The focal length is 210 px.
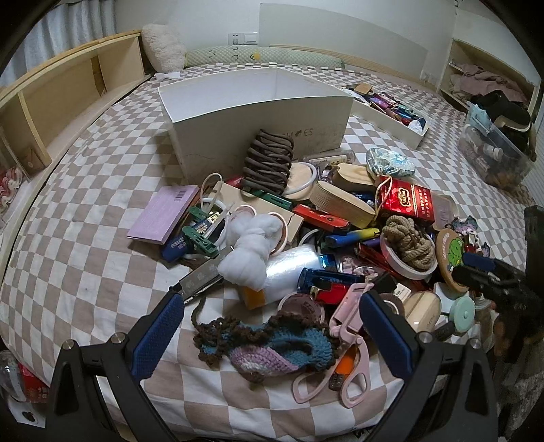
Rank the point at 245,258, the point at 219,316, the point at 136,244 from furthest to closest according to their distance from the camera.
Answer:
the point at 136,244
the point at 219,316
the point at 245,258

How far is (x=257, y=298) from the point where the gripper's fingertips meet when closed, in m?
0.051

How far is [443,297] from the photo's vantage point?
19.1cm

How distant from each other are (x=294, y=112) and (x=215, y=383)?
339mm

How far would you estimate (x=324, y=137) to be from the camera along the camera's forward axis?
0.339 metres

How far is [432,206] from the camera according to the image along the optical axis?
0.739ft

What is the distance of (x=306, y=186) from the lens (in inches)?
10.58

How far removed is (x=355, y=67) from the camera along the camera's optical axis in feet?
2.980

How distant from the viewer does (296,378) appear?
151 mm

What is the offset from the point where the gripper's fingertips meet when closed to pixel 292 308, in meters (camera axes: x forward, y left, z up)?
(0.048, -0.020, -0.032)

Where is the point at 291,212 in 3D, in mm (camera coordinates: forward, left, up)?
(240, -25, 24)

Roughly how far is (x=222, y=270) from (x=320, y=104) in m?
0.282

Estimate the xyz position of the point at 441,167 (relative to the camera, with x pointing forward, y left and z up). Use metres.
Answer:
(0.387, -0.445, 0.172)

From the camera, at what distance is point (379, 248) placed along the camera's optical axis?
0.236m

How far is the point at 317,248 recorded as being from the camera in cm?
24.1

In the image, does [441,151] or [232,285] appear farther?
[441,151]

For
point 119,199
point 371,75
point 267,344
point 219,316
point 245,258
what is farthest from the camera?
point 371,75

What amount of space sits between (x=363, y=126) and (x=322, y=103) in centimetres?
26.1

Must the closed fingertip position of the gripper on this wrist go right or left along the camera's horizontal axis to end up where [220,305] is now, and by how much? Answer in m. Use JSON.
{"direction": "left", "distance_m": 0.048}

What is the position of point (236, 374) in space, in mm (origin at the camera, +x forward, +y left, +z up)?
(147, 29, -120)

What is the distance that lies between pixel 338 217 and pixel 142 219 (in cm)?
23.7

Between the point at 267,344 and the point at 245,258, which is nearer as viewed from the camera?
the point at 267,344

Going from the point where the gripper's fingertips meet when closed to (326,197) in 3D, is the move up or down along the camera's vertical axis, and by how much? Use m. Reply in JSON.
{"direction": "up", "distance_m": 0.076}

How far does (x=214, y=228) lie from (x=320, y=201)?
0.404 ft

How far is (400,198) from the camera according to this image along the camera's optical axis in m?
0.233

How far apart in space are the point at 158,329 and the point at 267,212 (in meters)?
0.183

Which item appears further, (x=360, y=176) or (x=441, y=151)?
(x=441, y=151)
